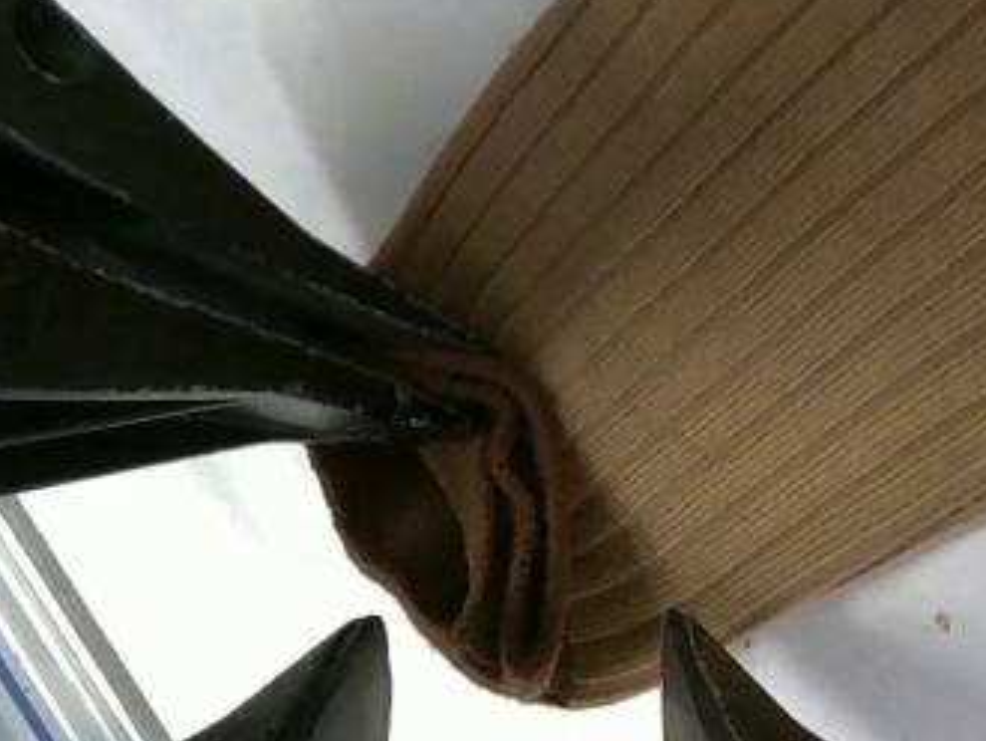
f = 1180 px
| side shift to align with the ribbed-knit tan sock | Right 4.7 centimeters |
| forward reach from fingertips to the ribbed-knit tan sock | 2.5 centimeters |
